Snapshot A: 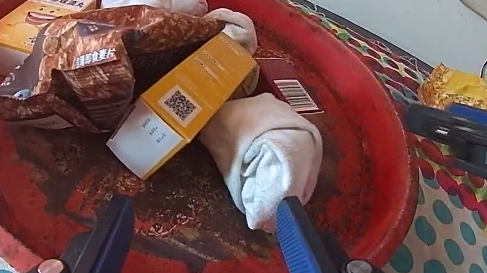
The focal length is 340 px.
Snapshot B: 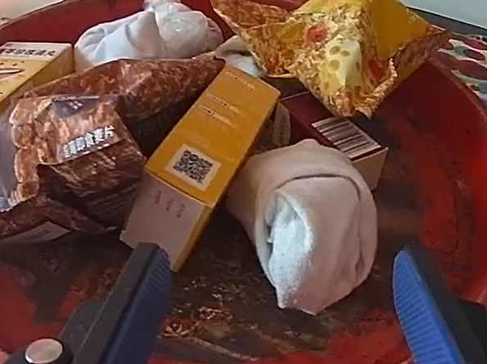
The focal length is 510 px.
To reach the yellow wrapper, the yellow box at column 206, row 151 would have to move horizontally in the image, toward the right.
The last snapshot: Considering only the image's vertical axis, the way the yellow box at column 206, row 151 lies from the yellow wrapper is down.
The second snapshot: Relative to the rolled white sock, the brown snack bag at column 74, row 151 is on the left in the image.
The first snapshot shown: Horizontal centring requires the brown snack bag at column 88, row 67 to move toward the right.
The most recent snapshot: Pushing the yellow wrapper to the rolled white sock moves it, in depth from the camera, closer
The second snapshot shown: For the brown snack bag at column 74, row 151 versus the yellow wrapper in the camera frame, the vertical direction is down.
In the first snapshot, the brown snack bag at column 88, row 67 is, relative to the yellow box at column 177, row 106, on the left.
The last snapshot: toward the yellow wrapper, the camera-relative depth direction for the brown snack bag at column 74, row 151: farther
